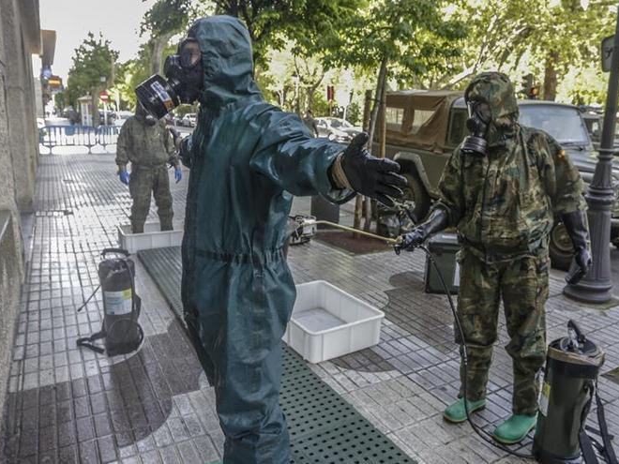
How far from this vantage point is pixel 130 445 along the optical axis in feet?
9.84

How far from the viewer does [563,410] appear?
2.72 m

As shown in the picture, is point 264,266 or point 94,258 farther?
point 94,258

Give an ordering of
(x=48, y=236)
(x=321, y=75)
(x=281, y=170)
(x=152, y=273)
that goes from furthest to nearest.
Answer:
(x=321, y=75) > (x=48, y=236) > (x=152, y=273) > (x=281, y=170)

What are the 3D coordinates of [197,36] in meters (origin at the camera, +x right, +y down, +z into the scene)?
(-0.42, -0.73, 1.95)

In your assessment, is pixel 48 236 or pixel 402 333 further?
pixel 48 236

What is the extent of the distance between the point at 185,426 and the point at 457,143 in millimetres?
6432

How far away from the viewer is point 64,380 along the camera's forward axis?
371 centimetres

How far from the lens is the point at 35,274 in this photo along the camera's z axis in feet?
19.5

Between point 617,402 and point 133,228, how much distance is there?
584cm

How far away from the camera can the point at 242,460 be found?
7.04 ft

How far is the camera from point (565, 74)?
17367mm

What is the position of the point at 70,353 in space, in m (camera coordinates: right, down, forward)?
(-1.84, 0.94, 4.09)

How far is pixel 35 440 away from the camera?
3.04 metres

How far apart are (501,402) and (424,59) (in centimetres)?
521

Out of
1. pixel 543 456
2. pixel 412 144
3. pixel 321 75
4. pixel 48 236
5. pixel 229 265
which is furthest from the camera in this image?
pixel 321 75

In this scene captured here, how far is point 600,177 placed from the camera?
5.26 m

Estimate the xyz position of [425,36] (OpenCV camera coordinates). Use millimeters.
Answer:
(1744, -2946, 7728)

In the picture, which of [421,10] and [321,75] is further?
[321,75]

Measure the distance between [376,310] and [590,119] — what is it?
33.3 ft

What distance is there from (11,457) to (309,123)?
1351 centimetres

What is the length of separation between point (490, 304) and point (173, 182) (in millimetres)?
11906

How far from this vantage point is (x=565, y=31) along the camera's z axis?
13580mm
